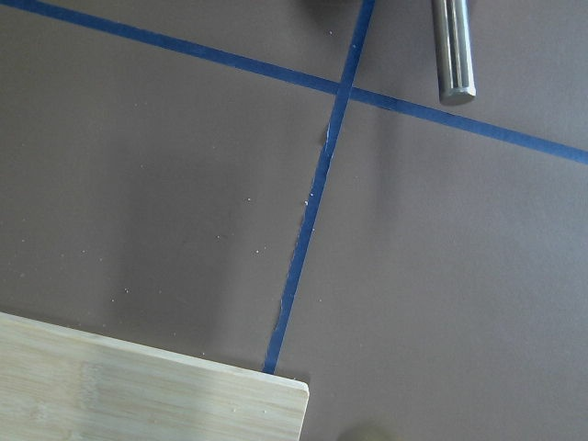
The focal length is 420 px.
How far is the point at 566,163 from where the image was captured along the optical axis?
352 millimetres

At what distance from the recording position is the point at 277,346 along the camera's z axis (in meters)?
0.353

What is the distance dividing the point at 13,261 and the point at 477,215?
383 millimetres

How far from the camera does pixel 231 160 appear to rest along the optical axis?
0.346 metres

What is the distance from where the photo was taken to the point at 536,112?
0.349 meters

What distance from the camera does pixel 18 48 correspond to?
1.110 feet

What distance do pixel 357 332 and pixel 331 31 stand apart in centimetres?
24.7

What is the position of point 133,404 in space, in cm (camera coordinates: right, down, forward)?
(-12.9, 14.8, 33.8)

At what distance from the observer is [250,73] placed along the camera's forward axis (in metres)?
0.343

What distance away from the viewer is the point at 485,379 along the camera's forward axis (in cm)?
35.9

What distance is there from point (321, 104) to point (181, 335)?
22.2 centimetres

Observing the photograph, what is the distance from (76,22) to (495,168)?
14.15 inches

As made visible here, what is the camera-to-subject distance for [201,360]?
13.70 inches

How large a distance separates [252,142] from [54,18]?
7.30 inches

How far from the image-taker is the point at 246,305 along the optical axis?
352 millimetres

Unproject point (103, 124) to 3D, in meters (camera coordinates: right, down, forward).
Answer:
(-0.155, -0.076, 0.342)

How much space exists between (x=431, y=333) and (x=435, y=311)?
0.75 inches

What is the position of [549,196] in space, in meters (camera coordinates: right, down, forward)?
(0.212, -0.019, 0.353)
